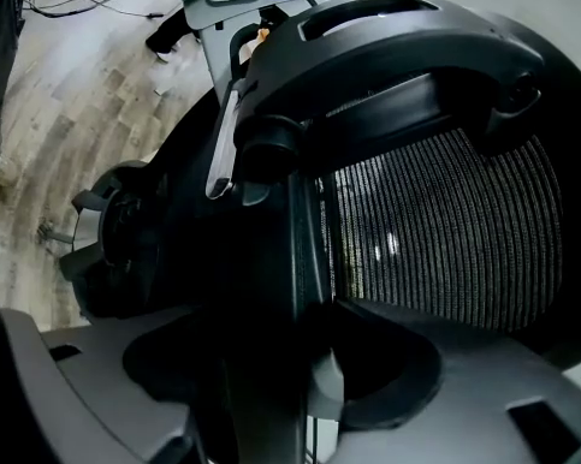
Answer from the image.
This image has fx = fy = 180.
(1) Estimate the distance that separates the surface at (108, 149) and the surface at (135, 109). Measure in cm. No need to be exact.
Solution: 49cm.
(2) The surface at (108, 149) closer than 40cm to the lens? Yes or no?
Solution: No.
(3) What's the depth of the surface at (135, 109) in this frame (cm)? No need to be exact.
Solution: 103cm.
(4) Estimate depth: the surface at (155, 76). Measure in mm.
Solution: 1160mm.
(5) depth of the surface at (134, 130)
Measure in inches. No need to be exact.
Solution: 42in.
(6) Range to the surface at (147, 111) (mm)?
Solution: 1149mm.
